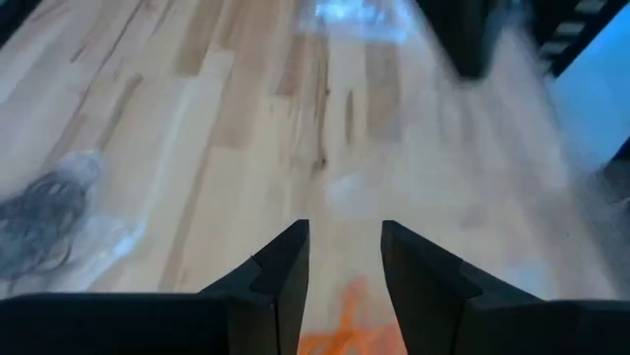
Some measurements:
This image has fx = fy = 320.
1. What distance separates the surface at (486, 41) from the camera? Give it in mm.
The estimated depth of the surface at (486, 41) from the camera is 148 mm.
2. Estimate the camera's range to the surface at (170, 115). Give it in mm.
The z-distance from the camera to the surface at (170, 115) is 380 mm.
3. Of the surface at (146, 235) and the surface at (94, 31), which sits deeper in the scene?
Of the surface at (146, 235) and the surface at (94, 31), the camera is farther from the surface at (94, 31).
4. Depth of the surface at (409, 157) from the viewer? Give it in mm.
Measured from the camera, the surface at (409, 157) is 361 mm away.
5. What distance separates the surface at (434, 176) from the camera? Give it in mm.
Looking through the camera, the surface at (434, 176) is about 349 mm away.
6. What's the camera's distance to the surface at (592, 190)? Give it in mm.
Seen from the camera, the surface at (592, 190) lies at a depth of 346 mm.
